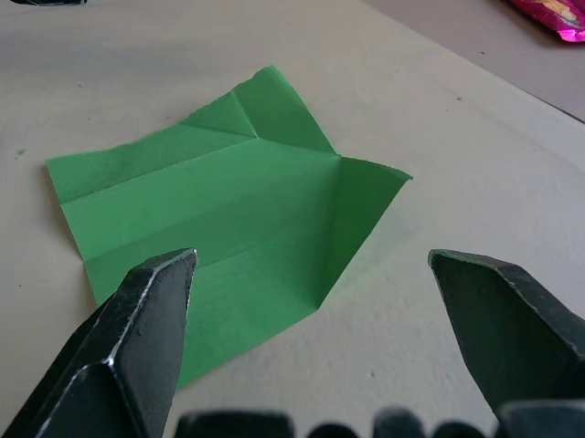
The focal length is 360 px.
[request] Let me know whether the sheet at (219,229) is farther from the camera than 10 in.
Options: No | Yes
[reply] No
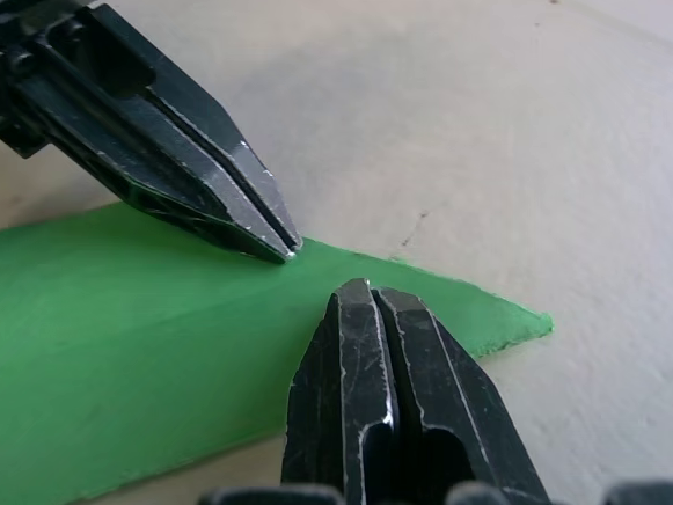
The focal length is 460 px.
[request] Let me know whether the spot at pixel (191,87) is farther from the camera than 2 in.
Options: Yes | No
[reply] Yes
